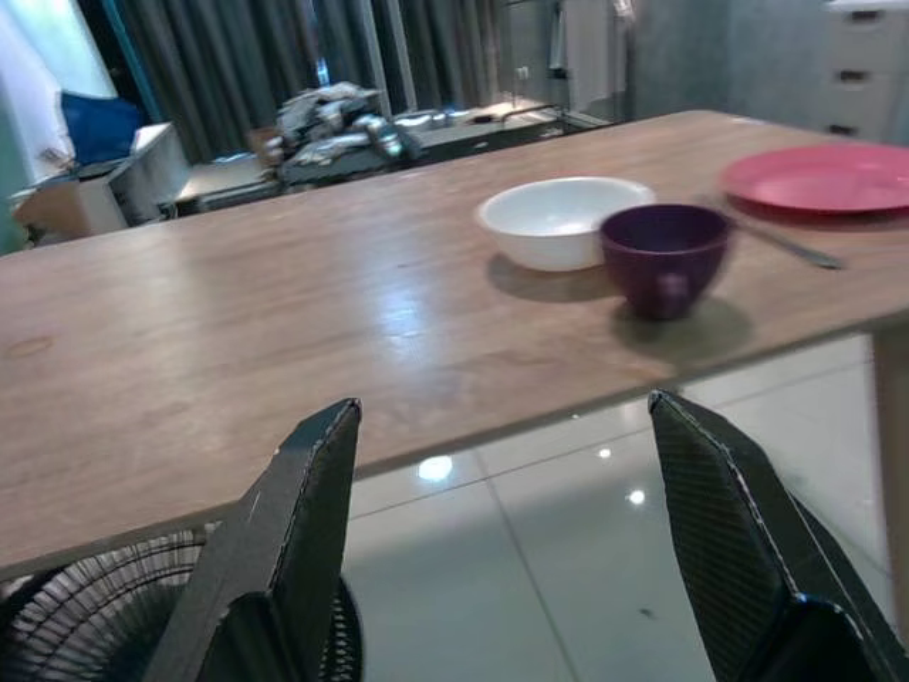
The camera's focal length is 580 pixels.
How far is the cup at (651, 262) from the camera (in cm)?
40.3
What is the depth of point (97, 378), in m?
0.490
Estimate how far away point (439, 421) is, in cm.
38.0
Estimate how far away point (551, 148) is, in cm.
90.7
